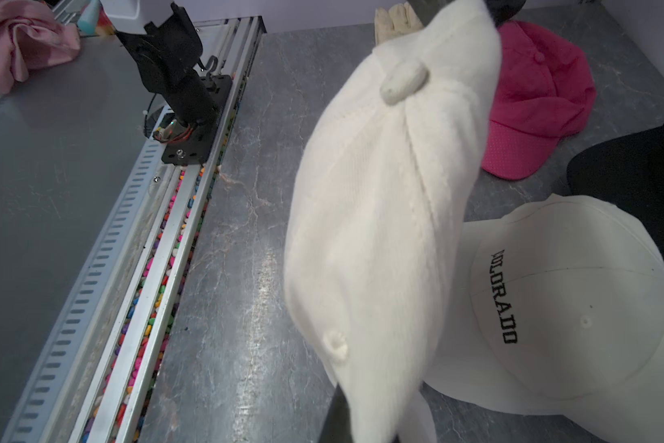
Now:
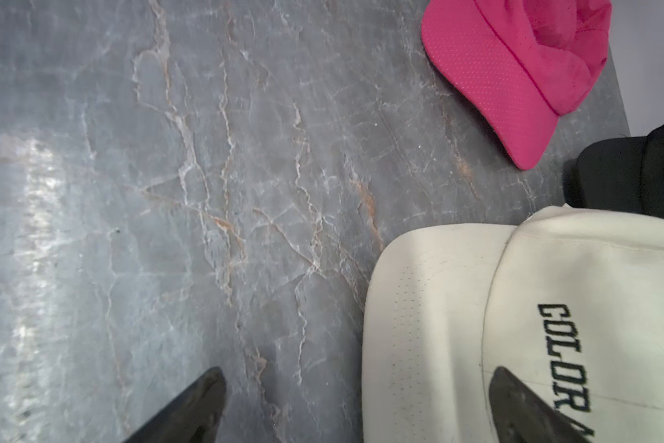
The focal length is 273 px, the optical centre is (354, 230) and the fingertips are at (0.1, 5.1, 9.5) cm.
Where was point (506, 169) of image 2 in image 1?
[496, 181]
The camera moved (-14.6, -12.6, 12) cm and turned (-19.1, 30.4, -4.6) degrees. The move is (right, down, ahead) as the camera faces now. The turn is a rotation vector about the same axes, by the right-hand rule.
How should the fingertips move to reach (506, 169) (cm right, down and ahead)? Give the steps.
Same point in image 1: (496, 181)
Lens distortion: small
Corrected for the turn = (496, 181) rotated by (19.1, -30.4, 4.6) degrees = (352, 95)
Shift in x = 352 - 506 = -154 px
Pixels from centre = 352 - 354 = -2 px
Depth = (focal length * move right - pixels from centre * move ahead) / shift = (273 * (-14.6) - (-2) * 12) / (-154) = (-3985.8 - (-24)) / (-154) = -3961.8 / (-154) = 25.7 cm
Right of the camera: about 14.2 cm
Down from the camera: about -5.4 cm
From the fingertips = (right, down, depth) - fingertips = (14.2, -5.4, 25.7) - (0.1, 5.1, 9.5) = (14.1, -10.5, 16.2) cm
Between the fingers? no
